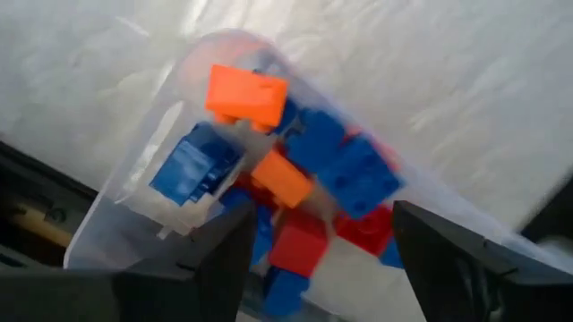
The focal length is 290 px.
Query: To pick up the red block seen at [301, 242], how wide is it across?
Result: 3.0 cm
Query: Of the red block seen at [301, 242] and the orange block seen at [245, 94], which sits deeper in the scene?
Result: The red block
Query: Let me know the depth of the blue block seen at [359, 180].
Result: 15.1 cm
